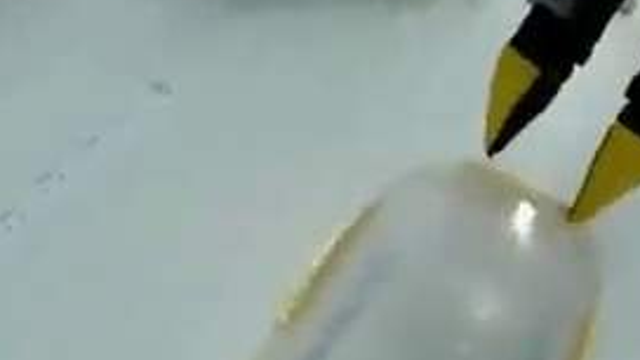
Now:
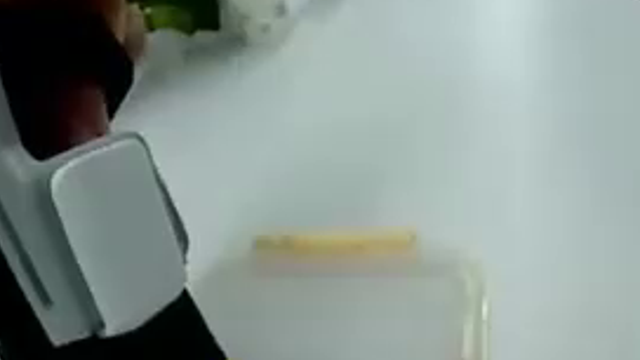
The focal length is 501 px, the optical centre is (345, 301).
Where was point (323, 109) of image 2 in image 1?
[466, 73]
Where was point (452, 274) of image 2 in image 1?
[543, 244]
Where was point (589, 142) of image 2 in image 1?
out of view
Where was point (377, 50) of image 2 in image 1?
hidden
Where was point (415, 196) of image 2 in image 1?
[528, 176]
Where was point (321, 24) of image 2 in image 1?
out of view
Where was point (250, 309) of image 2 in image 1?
[380, 202]
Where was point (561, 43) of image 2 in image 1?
out of view
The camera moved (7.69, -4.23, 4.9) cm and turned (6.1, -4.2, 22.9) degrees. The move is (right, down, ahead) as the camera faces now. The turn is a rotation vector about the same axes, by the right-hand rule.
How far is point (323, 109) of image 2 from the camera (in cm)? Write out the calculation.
Match in image 1: (466, 73)
Lens distortion: too large to triangulate
Estimated depth ≈ 37.6 cm
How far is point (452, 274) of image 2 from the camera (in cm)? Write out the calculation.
Match in image 1: (543, 244)
Lens distortion: too large to triangulate
Estimated depth ≈ 24.8 cm
